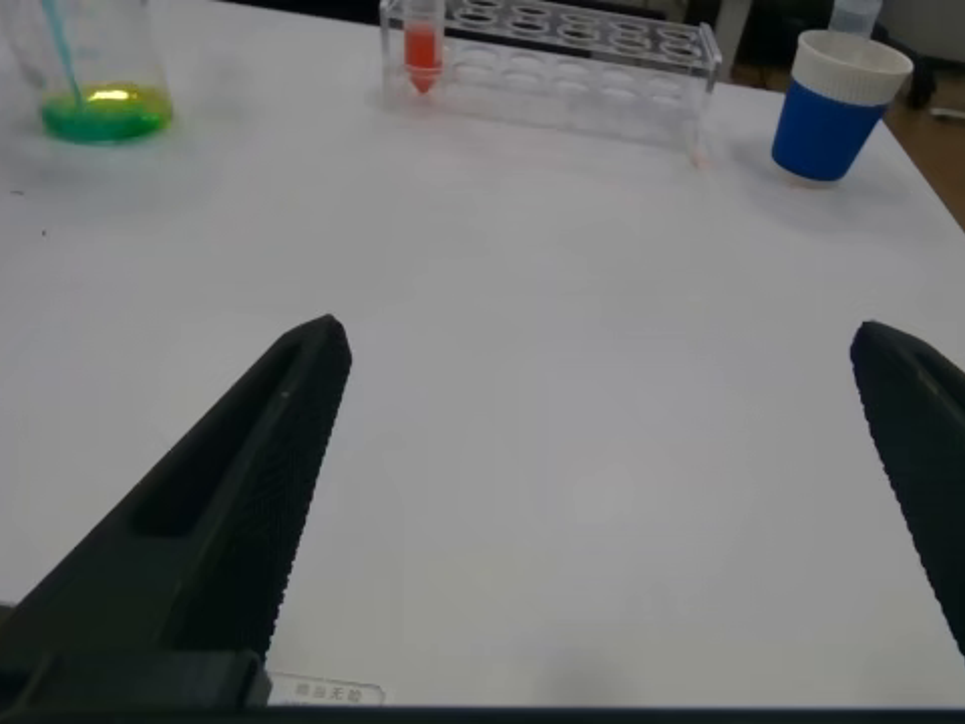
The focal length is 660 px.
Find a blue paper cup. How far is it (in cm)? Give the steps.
Position in the image: (849, 71)
Opposite edges: (824, 180), (859, 40)
Apparent size = √((859 − 824)² + (180 − 40)²) = 144 px
Real size ≈ 10.0 cm
Depth = focal length × real size / apparent size = 660 × 10.0 / 144 = 45.8 cm
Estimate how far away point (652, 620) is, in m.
0.24
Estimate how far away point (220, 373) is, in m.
0.29
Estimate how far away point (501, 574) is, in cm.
24.2
